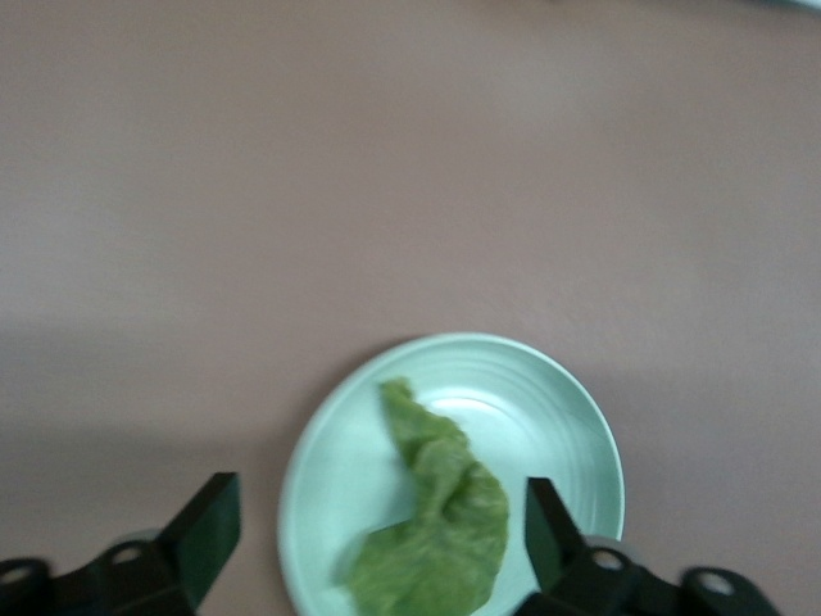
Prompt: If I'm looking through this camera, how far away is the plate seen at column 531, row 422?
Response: About 30.1 centimeters.

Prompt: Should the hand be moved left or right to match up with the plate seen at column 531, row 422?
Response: Right.

